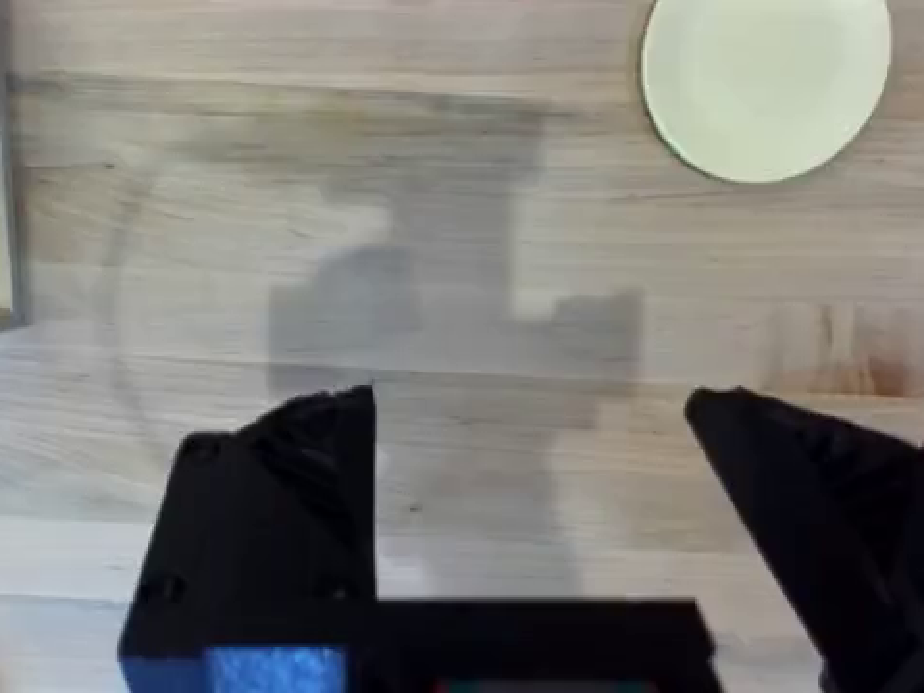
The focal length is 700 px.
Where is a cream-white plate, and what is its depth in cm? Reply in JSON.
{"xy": [761, 68], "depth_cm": 33.4}
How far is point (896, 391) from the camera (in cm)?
36.4
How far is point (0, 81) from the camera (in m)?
0.34
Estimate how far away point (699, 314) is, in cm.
35.9
